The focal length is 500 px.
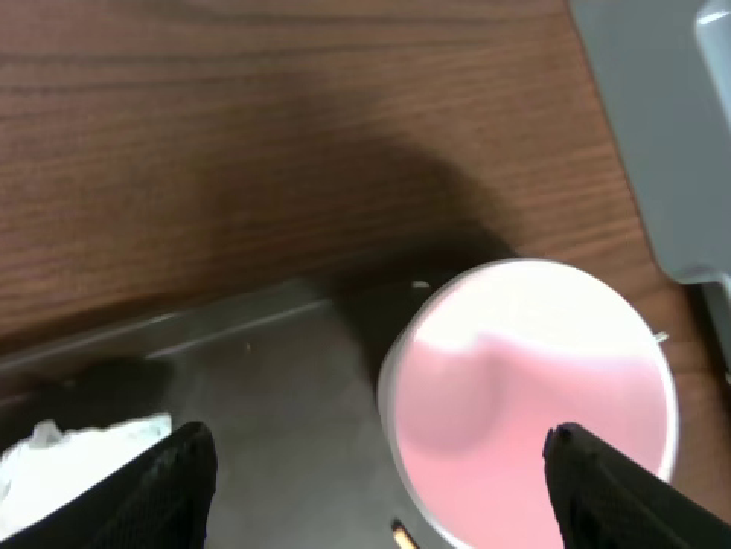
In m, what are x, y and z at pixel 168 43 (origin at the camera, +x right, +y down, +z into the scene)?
(-0.085, -0.100, 0.216)

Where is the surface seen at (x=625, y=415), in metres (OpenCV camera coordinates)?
(0.071, 0.038, 0.131)

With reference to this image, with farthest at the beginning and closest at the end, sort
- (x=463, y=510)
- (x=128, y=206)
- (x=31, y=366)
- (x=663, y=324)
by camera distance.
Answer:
1. (x=663, y=324)
2. (x=128, y=206)
3. (x=31, y=366)
4. (x=463, y=510)

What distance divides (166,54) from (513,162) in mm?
161

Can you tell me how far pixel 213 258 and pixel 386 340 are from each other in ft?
0.253

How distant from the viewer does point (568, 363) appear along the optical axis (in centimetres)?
14.2

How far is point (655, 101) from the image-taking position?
0.212 m

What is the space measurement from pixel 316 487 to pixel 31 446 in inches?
3.74

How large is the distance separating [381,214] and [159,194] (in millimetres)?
92

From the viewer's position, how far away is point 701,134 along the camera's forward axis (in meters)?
0.194

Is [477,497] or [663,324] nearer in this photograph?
[477,497]

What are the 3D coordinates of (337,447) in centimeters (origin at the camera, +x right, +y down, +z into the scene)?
(-1.1, 6.7, 19.3)

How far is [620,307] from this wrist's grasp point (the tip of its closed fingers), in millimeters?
78

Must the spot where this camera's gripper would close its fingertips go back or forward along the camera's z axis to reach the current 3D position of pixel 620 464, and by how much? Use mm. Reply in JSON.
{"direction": "back", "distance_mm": 22}

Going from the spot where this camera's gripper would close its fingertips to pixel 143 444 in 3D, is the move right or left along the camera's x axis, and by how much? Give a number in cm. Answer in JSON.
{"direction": "left", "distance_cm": 7.1}

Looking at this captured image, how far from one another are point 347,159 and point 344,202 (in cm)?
2.0

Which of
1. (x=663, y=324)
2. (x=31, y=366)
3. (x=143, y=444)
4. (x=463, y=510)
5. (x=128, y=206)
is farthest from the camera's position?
(x=663, y=324)

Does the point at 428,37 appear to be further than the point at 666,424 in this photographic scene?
Yes

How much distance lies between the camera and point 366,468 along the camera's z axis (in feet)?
0.632

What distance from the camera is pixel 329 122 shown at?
0.718ft

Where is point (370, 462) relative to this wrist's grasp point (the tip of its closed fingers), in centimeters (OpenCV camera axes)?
(-0.1, 4.0, 9.8)

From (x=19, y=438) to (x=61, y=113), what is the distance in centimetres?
12.7

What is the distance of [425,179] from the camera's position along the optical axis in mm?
220

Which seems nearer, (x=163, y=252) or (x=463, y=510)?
(x=463, y=510)

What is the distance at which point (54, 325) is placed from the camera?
19.0cm

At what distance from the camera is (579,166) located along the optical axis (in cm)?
23.1

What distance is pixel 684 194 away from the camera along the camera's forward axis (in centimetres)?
20.6
